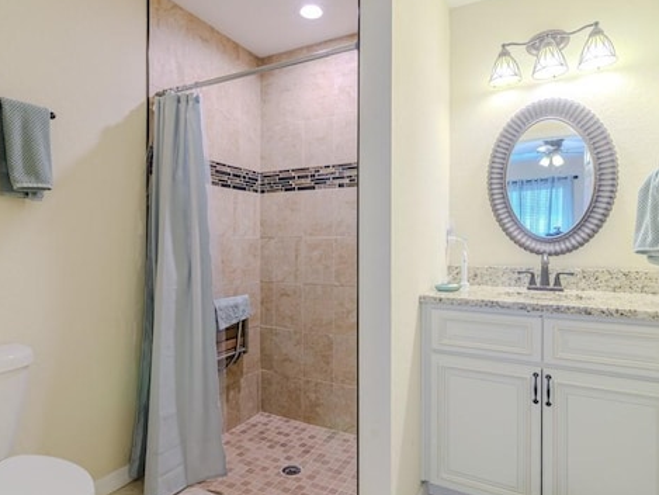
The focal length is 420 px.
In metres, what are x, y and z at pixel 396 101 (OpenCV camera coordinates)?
(0.25, -0.53, 1.55)

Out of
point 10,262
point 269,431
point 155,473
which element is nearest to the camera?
point 10,262

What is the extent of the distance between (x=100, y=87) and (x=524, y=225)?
214 cm

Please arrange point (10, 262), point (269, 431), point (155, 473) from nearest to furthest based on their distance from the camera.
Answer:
point (10, 262) → point (155, 473) → point (269, 431)

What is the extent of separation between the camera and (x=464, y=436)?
1.79m

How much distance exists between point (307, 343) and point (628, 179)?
76.5 inches

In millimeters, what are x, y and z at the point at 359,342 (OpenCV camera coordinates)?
(107, 345, 1557)

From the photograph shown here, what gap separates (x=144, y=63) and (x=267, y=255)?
1.32m

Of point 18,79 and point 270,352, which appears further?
point 270,352

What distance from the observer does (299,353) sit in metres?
2.73

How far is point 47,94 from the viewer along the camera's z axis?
1.67m

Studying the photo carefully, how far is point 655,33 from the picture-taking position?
196 centimetres

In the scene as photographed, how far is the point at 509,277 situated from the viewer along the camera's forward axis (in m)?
2.23

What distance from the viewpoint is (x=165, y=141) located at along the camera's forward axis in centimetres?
201

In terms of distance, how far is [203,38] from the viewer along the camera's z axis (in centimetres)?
239

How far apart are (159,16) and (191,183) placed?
89 centimetres

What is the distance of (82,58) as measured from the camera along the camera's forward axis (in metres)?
1.78

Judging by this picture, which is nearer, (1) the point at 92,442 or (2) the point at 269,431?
(1) the point at 92,442

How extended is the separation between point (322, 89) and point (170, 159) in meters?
1.09

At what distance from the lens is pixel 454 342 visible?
1.81 meters

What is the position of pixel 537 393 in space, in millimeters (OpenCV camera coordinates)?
(806, 563, 1669)

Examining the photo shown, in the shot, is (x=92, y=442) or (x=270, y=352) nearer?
(x=92, y=442)

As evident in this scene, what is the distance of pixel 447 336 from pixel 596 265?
88 centimetres
